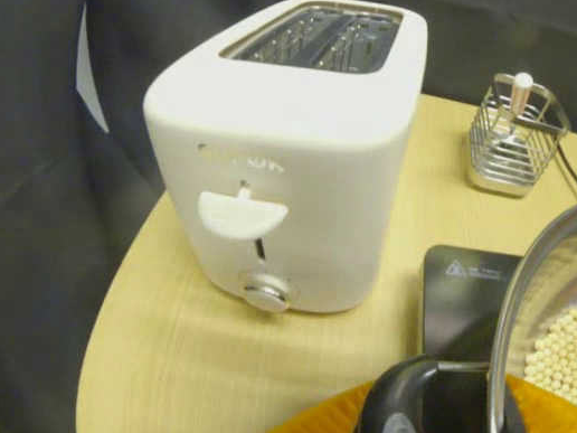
- Which one's further back, the point at column 294, row 159 or the point at column 405, row 399? Reply in plain English.
- Of the two, the point at column 294, row 159 and the point at column 405, row 399, the farther is the point at column 294, row 159.
- Report the depth value at the point at column 149, row 276. Reply in plain English.
- Along the camera's viewing axis, the point at column 149, row 276 is 28.1 centimeters out.
- Check the photo: how much farther is the point at column 409, row 143 than the point at column 408, row 43? Reply in plain English.
- From the camera, the point at column 409, row 143 is more distant than the point at column 408, row 43 by 19.5 centimeters.
- How far is it from the point at column 190, row 125 over to the point at column 176, row 106? Reply in plain English.
- The actual distance between the point at column 190, row 125 and the point at column 176, row 106 is close to 1.3 centimeters.
- Camera-to-point at column 190, row 125 range? Reply in plain English.
- The point at column 190, row 125 lies at roughly 13.5 centimeters from the camera.
- Can you estimate how far the point at column 405, row 399 is from the point at column 294, row 159? Reply in plain English.
- In the real scene, the point at column 294, row 159 and the point at column 405, row 399 are separated by 10.2 centimeters, point to point.
